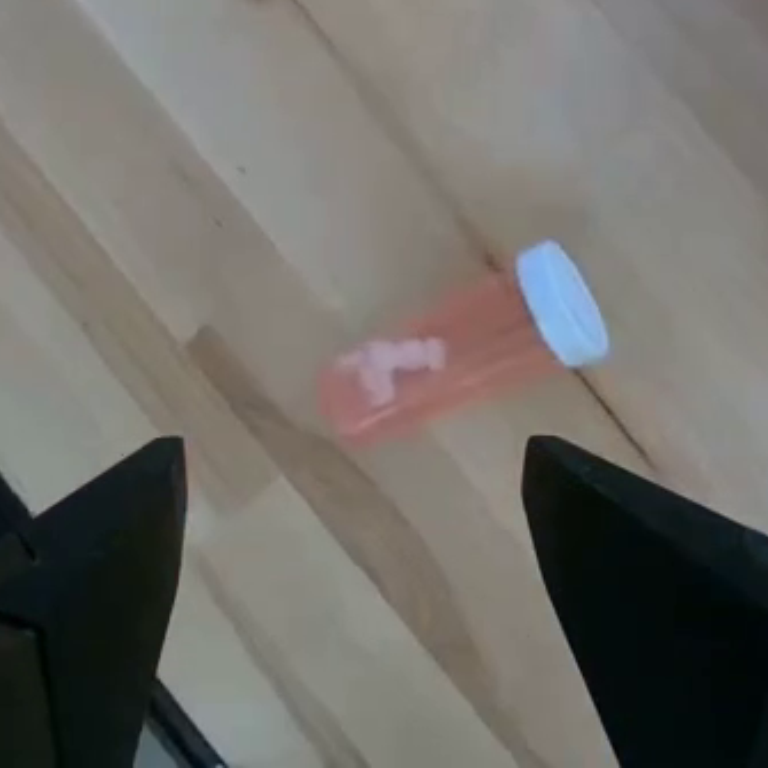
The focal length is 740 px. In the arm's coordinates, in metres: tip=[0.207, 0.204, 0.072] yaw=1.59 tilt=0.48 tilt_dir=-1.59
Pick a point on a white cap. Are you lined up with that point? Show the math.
White cap: at (553, 287)
Going straight down, the gripper lands at: (496, 334)
Offset right in the picture ≈ 0.013 m
Offset up in the picture ≈ 0.015 m
Picture right, in the arm's axes = (cos(yaw), sin(yaw)) = (cos(1.59), sin(1.59)) = (-0.019, 1.000)
Picture up, in the arm's axes = (-sin(yaw), cos(yaw)) = (-1.000, -0.019)
Move = offset right × picture right + offset up × picture up = 0.013 × (-0.019, 1.000) + 0.015 × (-1.000, -0.019) = (-0.015, 0.013) m
New position = tip + move = (0.207, 0.204) + (-0.015, 0.013) = (0.192, 0.217) m
Distance to move = √((-0.015)² + 0.013²) = 0.01985 m
Lined up (within 0.02 m)? 0.01985 < 0.02, so yes
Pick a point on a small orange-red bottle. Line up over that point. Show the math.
Small orange-red bottle: at (514, 328)
Going straight down, the gripper lands at: (496, 334)
Offset right in the picture ≈ 0.004 m
Offset up in the picture ≈ 0.002 m
Picture right, in the arm's axes = (cos(yaw), sin(yaw)) = (cos(1.59), sin(1.59)) = (-0.019, 1.000)
Picture up, in the arm's axes = (-sin(yaw), cos(yaw)) = (-1.000, -0.019)
Move = offset right × picture right + offset up × picture up = 0.004 × (-0.019, 1.000) + 0.002 × (-1.000, -0.019) = (-0.002, 0.004) m
New position = tip + move = (0.207, 0.204) + (-0.002, 0.004) = (0.205, 0.208) m
Distance to move = √((-0.002)² + 0.004²) = 0.004 m
Lined up before the move (within 0.02 m)? 0.004 < 0.02, so yes
